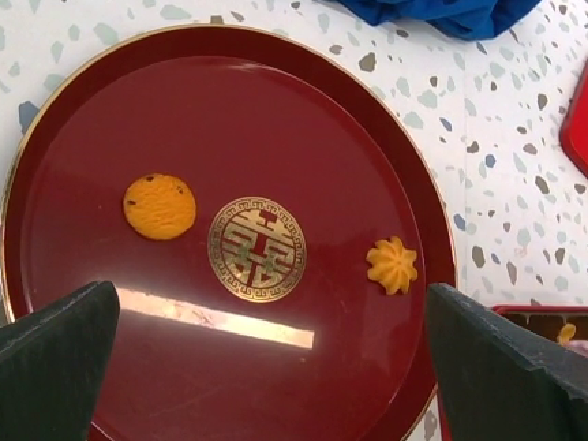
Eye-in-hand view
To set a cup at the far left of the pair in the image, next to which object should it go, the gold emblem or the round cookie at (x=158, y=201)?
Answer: the round cookie
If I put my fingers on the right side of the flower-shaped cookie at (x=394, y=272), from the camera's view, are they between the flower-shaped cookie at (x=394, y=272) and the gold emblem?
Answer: no
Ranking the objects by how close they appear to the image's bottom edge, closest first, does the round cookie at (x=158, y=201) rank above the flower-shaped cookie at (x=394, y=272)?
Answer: no
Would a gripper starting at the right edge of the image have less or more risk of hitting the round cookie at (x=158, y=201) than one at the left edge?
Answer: less
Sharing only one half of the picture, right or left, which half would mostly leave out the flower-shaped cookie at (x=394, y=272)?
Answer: left
